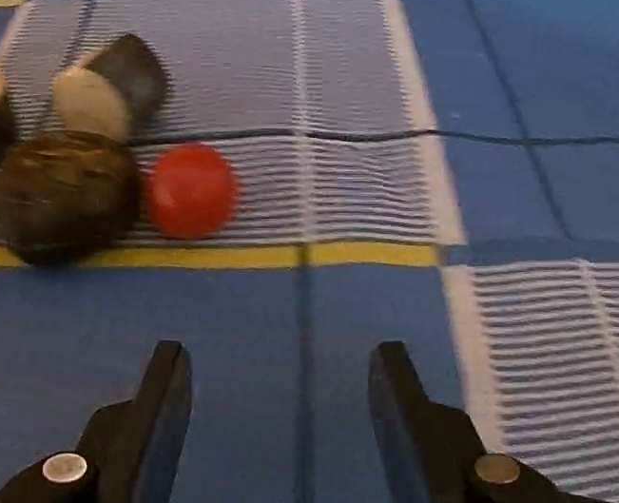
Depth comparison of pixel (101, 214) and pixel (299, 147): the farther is pixel (299, 147).
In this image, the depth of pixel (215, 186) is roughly 6.0 inches.
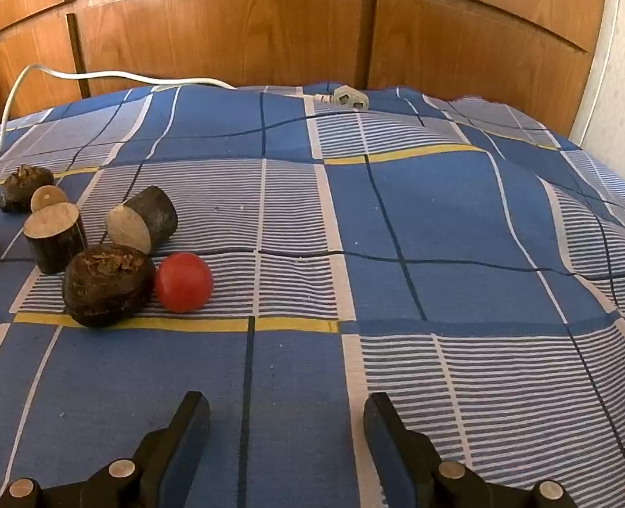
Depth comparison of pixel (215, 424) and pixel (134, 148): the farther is pixel (134, 148).
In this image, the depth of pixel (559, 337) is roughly 6.2 inches.
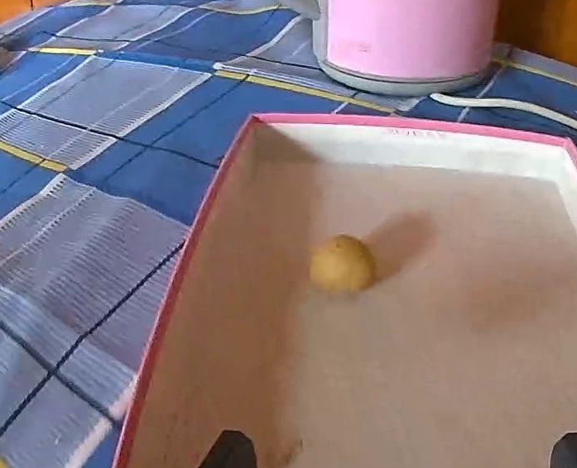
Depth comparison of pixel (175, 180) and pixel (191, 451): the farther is pixel (175, 180).
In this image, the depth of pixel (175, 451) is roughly 6.6 inches.
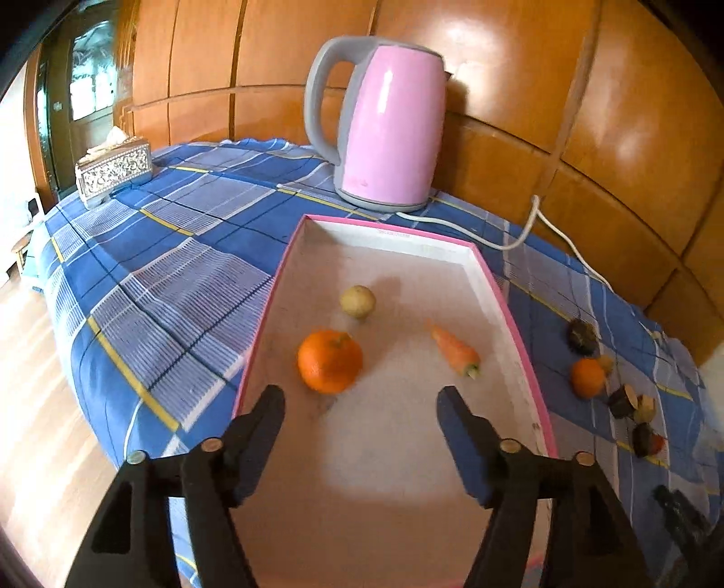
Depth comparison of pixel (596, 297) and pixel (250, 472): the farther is pixel (596, 297).
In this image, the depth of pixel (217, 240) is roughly 10.8 inches.
